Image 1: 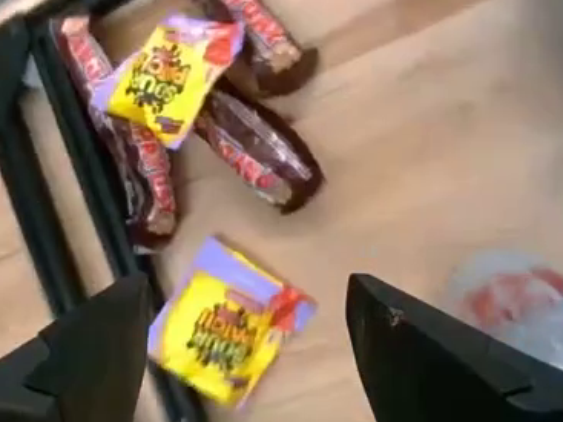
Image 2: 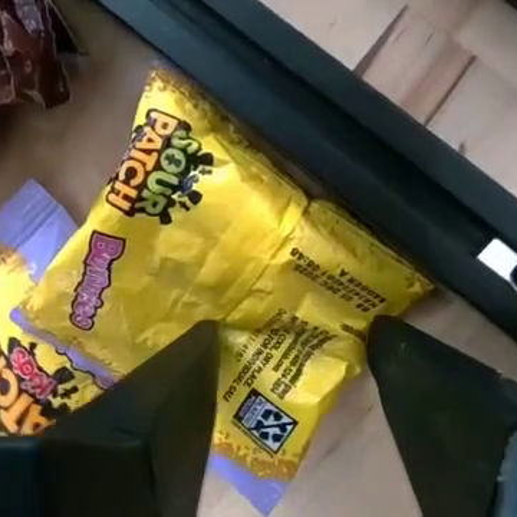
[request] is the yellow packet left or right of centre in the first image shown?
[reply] left
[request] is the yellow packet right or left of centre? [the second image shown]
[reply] left
